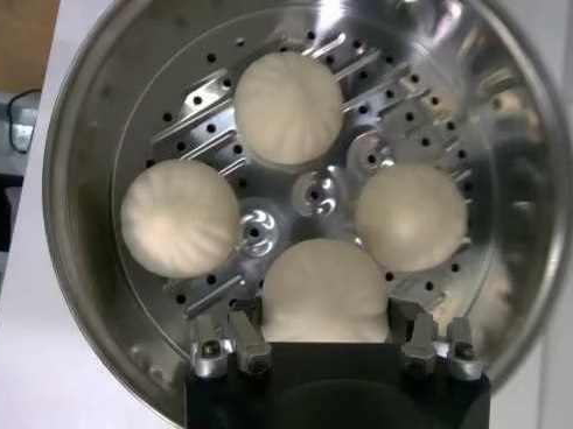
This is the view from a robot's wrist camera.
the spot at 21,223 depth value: 41cm
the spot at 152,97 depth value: 27cm
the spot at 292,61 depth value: 25cm
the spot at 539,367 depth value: 42cm
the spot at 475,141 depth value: 28cm
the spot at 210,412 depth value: 13cm
